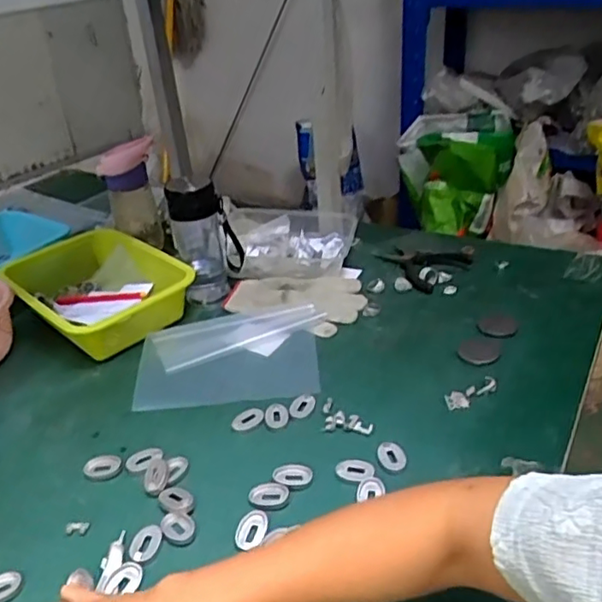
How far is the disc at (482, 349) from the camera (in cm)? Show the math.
Edge pixels: (457, 351), (501, 351)
Real span ≈ 5.4 cm
Span in the image = 501 - 457 = 44 px
Focal length ≈ 610 px
Distance = focal length × real span / span in the image = 610 × 5.4 / 44 = 74.9 cm
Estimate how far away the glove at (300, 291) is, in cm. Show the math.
Edge pixels: (224, 308), (367, 299)
Real span ≈ 20.8 cm
Span in the image = √((367 - 224)² + (308 - 299)²) = 143 px
Distance = focal length × real span / span in the image = 610 × 20.8 / 143 = 88.7 cm
